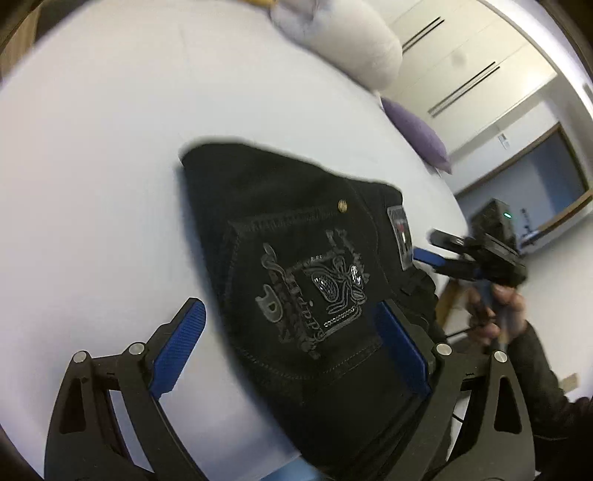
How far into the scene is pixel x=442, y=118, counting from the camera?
1612 mm

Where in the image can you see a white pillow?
x=356, y=48

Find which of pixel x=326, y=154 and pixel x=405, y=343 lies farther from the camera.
pixel x=326, y=154

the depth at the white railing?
not in the image

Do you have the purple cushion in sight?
yes

